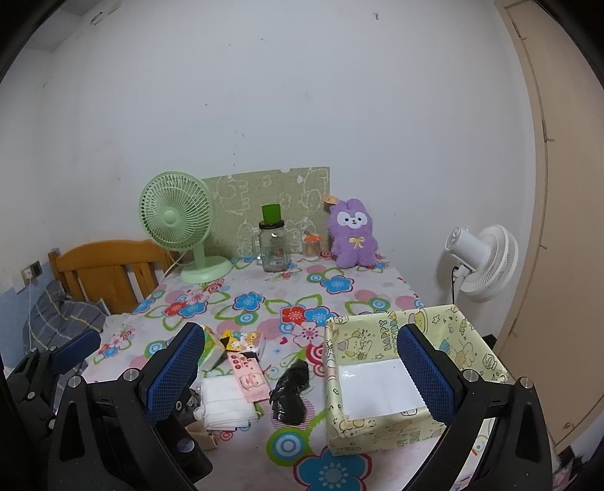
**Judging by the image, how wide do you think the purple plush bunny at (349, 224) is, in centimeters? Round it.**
12 cm.

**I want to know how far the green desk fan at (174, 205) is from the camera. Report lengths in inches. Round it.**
19 in.

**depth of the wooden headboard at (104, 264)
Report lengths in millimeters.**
746 mm.

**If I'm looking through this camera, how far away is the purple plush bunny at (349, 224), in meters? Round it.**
0.65 m.

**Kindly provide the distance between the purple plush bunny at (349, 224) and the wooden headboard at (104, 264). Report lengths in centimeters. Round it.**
101 cm.

